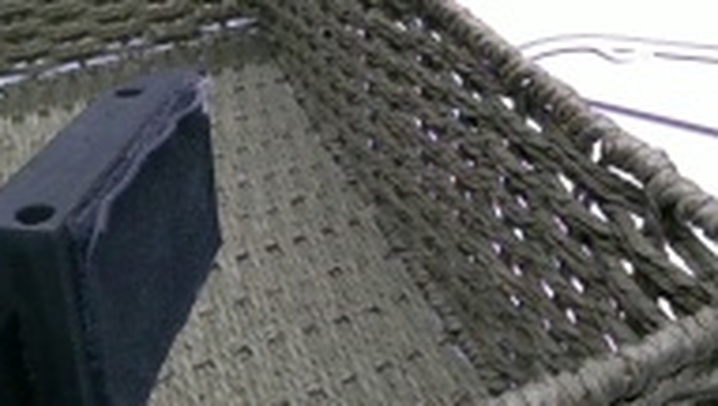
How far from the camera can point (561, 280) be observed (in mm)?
196

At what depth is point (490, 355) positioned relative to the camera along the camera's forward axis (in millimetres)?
259

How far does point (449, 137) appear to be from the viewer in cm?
24.1

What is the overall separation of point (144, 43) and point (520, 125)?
0.308 meters

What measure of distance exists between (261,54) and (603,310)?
1.018 ft

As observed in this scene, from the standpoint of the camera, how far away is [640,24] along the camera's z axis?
1.499ft

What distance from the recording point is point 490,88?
0.209 meters

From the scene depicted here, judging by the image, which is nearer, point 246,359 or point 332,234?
point 246,359

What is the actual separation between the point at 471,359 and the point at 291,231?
9.5 cm

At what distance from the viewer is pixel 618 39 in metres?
0.444

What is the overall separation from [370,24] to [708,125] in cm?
18.7

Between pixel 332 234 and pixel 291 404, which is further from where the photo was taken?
pixel 332 234

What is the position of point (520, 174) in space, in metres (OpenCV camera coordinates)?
(0.041, -0.007, 0.202)

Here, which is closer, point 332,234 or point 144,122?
point 144,122

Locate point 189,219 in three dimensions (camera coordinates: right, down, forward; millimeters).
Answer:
(-20, 2, 101)

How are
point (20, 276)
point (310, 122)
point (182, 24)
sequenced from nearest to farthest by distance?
point (20, 276), point (310, 122), point (182, 24)

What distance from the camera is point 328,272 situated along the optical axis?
31.1 cm

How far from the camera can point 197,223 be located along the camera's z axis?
104 mm

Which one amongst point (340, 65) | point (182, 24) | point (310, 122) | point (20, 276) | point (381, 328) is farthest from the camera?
point (182, 24)

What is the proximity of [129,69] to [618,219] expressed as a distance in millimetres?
344

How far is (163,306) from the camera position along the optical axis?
94mm

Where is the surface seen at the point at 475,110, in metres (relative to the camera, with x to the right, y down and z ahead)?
(0.032, -0.025, 0.220)

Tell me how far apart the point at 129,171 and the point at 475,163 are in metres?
0.155
